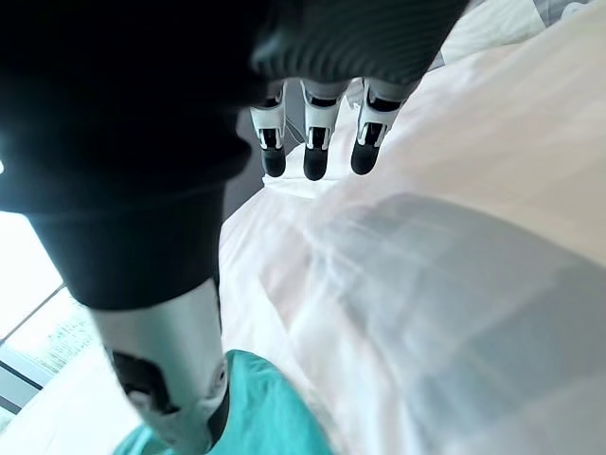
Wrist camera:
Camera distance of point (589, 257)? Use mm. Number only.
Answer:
167
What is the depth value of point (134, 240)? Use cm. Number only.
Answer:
6.2
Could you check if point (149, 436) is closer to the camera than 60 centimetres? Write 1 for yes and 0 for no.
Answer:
1
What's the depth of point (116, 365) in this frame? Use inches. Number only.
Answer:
3.3
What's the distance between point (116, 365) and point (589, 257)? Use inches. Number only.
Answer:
9.6
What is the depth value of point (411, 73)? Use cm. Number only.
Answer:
7.9
